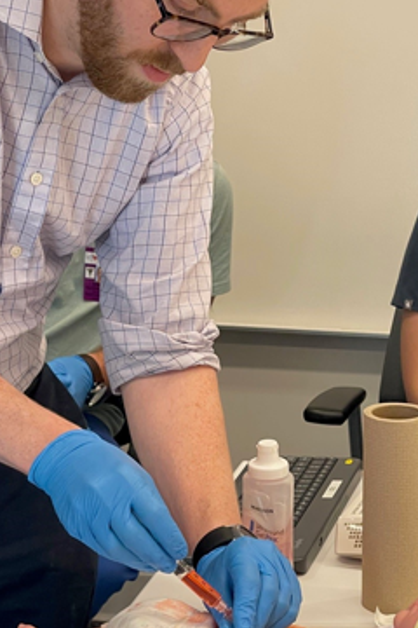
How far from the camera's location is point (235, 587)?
3.74 ft

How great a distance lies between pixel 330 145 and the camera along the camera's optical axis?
9.92 ft

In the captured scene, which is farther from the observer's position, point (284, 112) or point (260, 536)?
point (284, 112)

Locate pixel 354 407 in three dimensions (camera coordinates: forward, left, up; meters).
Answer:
(2.35, -0.33, -0.21)

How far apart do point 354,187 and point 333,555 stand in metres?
1.74

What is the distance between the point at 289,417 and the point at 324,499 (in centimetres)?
160

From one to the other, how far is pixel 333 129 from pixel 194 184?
5.27 feet

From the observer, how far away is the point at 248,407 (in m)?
3.24

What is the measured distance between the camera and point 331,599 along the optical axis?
4.37 ft

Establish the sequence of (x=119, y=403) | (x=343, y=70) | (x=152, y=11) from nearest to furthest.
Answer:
(x=152, y=11) → (x=119, y=403) → (x=343, y=70)

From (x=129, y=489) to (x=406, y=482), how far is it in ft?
1.06

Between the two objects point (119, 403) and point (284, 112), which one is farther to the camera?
point (284, 112)

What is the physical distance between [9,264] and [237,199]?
6.04 ft

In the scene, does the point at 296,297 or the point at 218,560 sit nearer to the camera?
the point at 218,560

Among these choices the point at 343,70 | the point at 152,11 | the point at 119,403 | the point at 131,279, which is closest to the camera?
the point at 152,11

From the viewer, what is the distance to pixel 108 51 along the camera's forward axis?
4.12 feet

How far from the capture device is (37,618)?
1.47 meters

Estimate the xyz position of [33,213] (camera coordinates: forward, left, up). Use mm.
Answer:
(1341, 226, 129)

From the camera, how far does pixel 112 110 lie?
139 centimetres

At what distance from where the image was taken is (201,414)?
1.50m

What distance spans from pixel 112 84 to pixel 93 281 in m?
1.24

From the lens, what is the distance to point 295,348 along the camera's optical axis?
10.4 feet

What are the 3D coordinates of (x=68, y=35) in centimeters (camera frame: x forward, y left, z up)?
(131, 18, 35)
